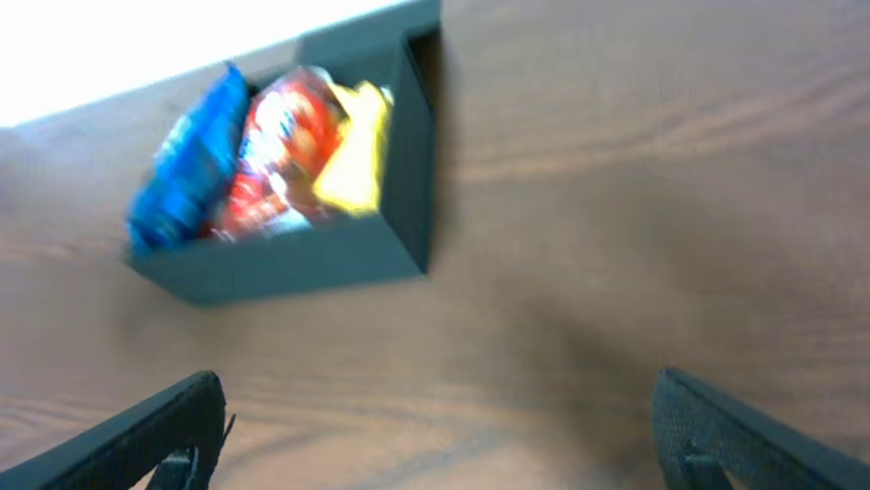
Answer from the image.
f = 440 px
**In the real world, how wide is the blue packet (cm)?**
About 5.6 centimetres

